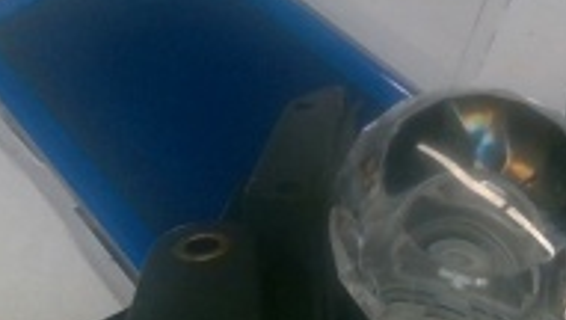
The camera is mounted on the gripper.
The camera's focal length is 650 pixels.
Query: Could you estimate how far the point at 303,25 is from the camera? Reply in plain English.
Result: The point at 303,25 sits 19.3 cm from the camera.
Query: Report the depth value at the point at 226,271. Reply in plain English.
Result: Relative to the camera, the point at 226,271 sits at a depth of 7.0 cm.
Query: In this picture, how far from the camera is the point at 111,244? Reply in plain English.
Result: The camera is separated from the point at 111,244 by 17.1 cm.
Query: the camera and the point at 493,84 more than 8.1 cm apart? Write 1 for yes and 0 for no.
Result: 1
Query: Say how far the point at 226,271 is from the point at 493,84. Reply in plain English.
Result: distance from the point at 226,271 to the point at 493,84 is roughly 14.2 cm
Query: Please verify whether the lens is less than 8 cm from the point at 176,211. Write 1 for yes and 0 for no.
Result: 0
